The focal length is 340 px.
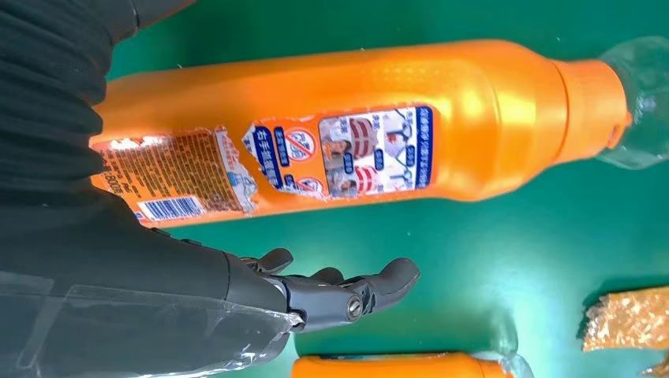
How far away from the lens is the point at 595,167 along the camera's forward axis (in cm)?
26.1

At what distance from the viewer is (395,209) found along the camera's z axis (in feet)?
0.953

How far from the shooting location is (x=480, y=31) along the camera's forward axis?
8.09 inches

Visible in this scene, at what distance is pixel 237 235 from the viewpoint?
314 millimetres

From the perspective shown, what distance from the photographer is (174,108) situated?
160 mm

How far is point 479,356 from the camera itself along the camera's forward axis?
43.2cm

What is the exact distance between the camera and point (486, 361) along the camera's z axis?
1.409 ft

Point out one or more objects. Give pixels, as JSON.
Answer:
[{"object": "label", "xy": [348, 153]}]
